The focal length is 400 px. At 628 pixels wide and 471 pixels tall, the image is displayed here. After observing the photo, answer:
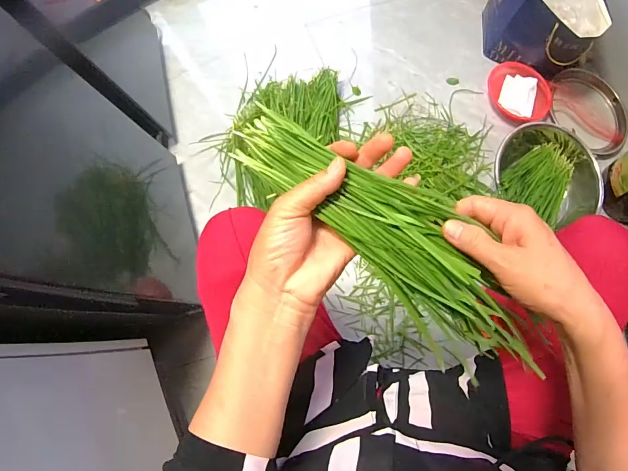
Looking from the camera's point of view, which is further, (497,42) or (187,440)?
(497,42)

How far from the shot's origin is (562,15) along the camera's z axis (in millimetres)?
665

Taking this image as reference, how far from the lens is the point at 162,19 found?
1.154 metres

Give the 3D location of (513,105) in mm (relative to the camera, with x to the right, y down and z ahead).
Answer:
(505, -329, 889)

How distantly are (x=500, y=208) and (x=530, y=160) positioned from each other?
69.3 cm

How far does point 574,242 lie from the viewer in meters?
0.392

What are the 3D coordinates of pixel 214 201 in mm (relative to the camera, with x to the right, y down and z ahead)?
(-243, -83, 961)

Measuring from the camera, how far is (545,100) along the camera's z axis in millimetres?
871

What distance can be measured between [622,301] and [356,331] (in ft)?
1.910

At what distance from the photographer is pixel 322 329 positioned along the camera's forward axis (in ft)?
1.475

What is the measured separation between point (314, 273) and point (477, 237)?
12.4 cm

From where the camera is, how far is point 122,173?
3.263 ft

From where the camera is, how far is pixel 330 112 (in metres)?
0.938

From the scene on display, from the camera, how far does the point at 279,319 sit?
0.963 feet

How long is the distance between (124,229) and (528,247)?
0.983 metres

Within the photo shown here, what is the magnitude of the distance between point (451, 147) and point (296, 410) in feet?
2.383

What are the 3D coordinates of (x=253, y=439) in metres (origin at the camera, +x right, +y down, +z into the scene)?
(-0.048, 0.163, 0.289)

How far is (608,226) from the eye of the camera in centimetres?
38.1

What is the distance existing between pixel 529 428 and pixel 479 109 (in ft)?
2.632
